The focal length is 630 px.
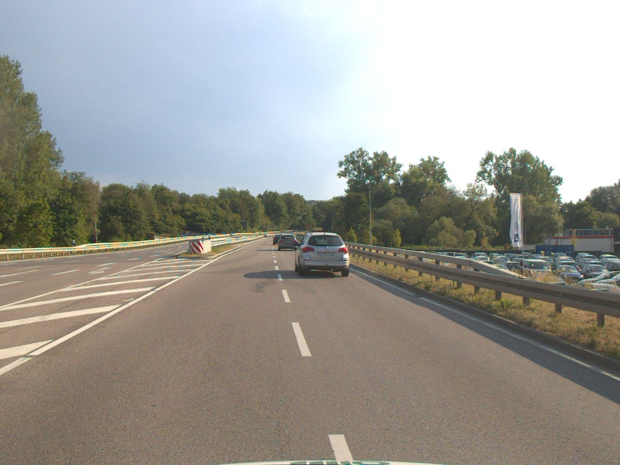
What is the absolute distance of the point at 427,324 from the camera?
421 inches

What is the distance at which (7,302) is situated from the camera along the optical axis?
14047 millimetres

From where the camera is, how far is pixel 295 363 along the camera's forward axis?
289 inches

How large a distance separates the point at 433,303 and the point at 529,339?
15.7ft

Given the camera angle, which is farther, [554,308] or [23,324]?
[554,308]

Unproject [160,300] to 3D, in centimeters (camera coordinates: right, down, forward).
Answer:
(-331, 144, 1384)

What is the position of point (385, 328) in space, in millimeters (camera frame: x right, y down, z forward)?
(1221, 1485, 10155)

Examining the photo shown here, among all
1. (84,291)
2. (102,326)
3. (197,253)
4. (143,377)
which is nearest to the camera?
(143,377)

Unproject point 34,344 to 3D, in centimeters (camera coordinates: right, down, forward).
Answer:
(-375, 145, 849)

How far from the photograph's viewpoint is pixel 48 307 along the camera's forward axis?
12.6m

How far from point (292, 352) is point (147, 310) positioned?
497 cm

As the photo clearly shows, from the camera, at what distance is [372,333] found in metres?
9.69

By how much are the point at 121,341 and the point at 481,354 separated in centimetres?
485

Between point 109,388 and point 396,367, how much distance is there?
3175mm

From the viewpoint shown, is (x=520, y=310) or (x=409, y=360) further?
(x=520, y=310)

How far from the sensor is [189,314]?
11694 mm

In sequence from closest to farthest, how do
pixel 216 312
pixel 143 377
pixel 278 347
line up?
pixel 143 377 → pixel 278 347 → pixel 216 312

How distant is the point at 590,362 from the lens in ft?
24.9

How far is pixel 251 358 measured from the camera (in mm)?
7696

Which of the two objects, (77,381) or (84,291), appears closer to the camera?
(77,381)

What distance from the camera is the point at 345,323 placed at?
35.2 ft

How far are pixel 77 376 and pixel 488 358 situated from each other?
485 cm

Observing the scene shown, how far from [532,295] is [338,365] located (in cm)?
502
